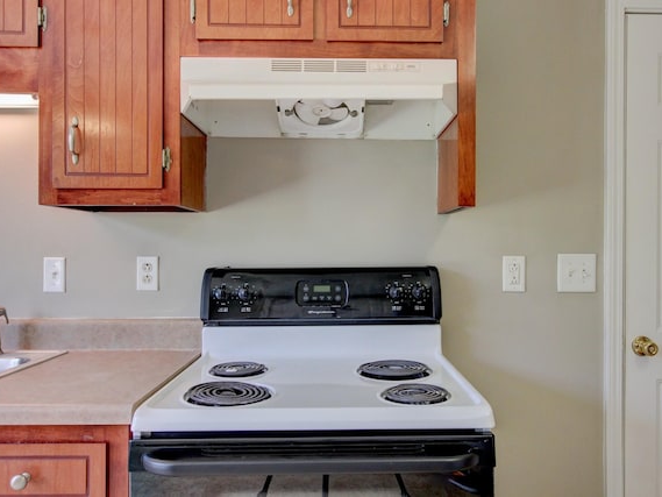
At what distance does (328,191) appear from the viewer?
152 centimetres

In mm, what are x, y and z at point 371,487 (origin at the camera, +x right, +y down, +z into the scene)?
(83, 484, 890)

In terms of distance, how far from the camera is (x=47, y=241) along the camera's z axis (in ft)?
5.02

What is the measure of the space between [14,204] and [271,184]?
88 centimetres

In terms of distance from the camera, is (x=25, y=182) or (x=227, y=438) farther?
(x=25, y=182)

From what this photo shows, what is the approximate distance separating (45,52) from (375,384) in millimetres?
1275

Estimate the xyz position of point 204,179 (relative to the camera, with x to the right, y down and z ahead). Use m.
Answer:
(-0.43, -0.23, 1.50)

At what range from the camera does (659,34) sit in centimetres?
145

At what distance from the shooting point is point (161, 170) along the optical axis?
123 centimetres

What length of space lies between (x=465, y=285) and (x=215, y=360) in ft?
2.84

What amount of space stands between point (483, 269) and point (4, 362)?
62.3 inches

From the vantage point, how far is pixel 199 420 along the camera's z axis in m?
0.92

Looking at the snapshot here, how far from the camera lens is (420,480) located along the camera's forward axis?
0.89 metres

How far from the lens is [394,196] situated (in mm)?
1514

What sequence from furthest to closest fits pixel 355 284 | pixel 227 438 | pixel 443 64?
pixel 355 284 → pixel 443 64 → pixel 227 438

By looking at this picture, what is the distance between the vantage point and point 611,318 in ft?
4.82

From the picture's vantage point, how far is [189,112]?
1.26 metres

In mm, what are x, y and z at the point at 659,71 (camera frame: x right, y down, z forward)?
(1103, -594, 1451)

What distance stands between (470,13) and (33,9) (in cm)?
120

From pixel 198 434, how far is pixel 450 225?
40.1 inches

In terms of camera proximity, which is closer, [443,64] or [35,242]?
[443,64]

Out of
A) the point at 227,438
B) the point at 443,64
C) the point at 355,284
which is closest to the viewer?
the point at 227,438

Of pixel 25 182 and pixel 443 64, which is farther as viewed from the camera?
pixel 25 182
